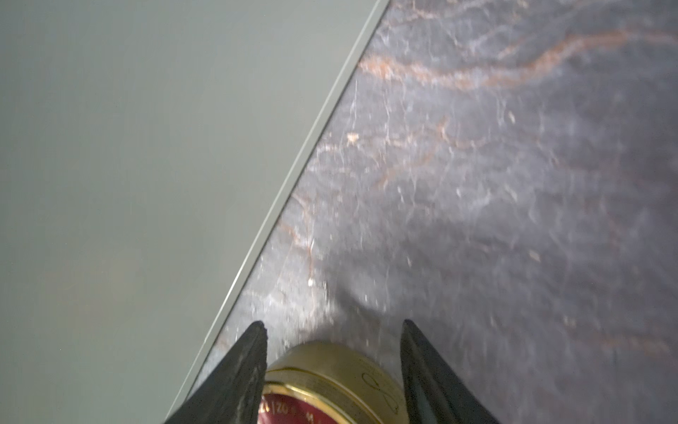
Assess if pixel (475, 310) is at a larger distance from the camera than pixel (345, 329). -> no
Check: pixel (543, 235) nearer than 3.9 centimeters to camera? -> no
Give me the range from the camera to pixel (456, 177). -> approx. 11.2 centimeters
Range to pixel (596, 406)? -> approx. 8.5 centimeters
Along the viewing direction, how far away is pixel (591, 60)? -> approx. 9.8 centimeters
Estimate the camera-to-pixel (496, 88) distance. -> approx. 11.0 centimeters
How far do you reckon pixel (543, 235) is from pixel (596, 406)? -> approx. 5.7 centimeters
